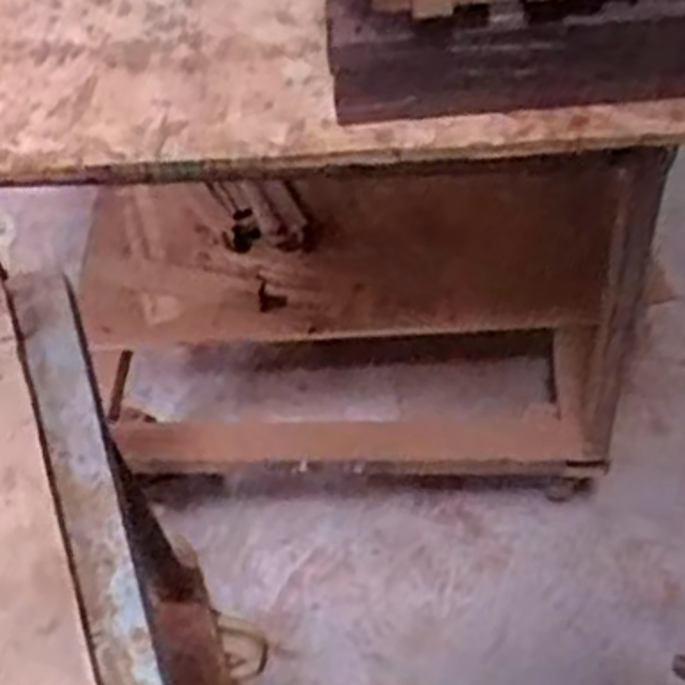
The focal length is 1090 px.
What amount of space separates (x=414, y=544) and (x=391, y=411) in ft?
0.73

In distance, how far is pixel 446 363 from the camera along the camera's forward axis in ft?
5.31

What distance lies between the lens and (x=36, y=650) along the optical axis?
0.68 meters

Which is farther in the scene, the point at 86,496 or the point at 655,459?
the point at 655,459

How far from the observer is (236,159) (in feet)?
3.00

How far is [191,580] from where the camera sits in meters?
1.29

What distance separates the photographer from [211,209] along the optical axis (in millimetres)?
1599

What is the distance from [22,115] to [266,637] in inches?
29.46

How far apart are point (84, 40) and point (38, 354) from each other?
34.9cm

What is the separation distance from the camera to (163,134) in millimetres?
936

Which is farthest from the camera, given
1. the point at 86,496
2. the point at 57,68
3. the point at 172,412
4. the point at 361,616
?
the point at 172,412

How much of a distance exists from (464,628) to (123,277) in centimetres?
65.7

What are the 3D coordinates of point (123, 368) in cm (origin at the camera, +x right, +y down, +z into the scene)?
(-30.3, 3.6, 151.0)

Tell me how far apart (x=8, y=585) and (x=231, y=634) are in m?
0.66

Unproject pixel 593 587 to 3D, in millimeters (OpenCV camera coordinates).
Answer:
(332, 325, 1432)

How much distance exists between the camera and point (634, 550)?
4.785 ft

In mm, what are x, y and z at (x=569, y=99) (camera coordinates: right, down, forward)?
(191, -205, 912)

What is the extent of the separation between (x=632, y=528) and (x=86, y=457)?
91.5 cm

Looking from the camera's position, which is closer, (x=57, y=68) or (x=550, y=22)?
(x=550, y=22)

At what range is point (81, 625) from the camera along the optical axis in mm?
704

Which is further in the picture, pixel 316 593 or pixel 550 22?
pixel 316 593

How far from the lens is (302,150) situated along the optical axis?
35.99 inches

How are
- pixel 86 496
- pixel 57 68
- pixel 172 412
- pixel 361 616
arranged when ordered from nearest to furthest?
pixel 86 496 → pixel 57 68 → pixel 361 616 → pixel 172 412
